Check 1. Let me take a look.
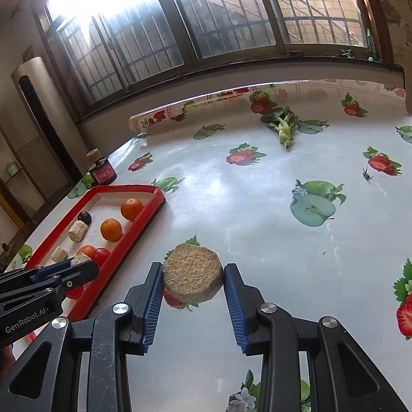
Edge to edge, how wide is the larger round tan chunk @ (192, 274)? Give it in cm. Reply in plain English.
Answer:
In reality, the larger round tan chunk @ (192, 274) is 3.7 cm wide.
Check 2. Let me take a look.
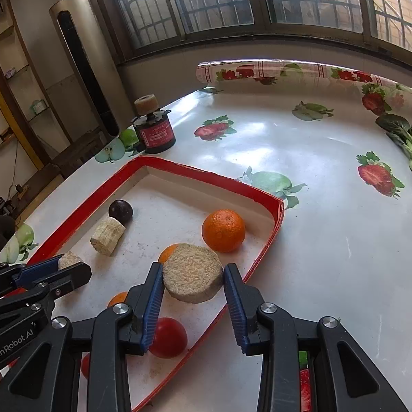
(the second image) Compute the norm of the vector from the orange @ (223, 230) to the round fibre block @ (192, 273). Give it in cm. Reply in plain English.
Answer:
distance from the orange @ (223, 230) to the round fibre block @ (192, 273) is roughly 5.7 cm
